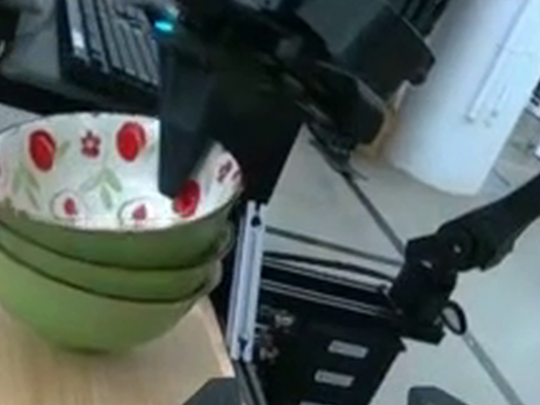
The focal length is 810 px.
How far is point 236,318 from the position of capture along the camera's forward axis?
0.747 metres

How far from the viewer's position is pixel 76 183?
414mm

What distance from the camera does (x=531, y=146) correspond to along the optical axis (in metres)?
5.423

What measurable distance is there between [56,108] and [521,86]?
12.167 ft

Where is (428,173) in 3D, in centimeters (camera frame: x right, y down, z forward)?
(88.1, -15.2, 454.9)

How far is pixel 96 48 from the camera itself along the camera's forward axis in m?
1.103

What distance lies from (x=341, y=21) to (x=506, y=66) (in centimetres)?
415.6

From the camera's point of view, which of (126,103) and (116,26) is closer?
(126,103)

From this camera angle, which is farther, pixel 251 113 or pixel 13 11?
pixel 13 11

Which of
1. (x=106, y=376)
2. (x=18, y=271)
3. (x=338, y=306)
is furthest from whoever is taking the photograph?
(x=338, y=306)

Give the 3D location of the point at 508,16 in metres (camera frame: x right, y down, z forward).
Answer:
(1.207, -0.934, 4.205)

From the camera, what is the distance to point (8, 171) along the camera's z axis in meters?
0.382

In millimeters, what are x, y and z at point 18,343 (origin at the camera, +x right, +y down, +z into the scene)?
(-116, 65, 368)

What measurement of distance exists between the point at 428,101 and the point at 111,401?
425.5 centimetres

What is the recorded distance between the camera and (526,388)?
3.019 meters

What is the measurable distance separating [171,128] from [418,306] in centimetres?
56.7

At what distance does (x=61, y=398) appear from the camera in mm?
345

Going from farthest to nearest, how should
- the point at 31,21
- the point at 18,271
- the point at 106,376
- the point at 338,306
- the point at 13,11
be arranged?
the point at 31,21 → the point at 13,11 → the point at 338,306 → the point at 106,376 → the point at 18,271

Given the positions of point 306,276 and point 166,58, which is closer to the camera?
point 166,58

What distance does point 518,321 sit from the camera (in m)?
3.597

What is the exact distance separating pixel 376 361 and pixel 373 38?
596mm

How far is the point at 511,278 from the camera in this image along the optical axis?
4.044 metres

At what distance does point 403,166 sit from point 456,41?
0.723 meters
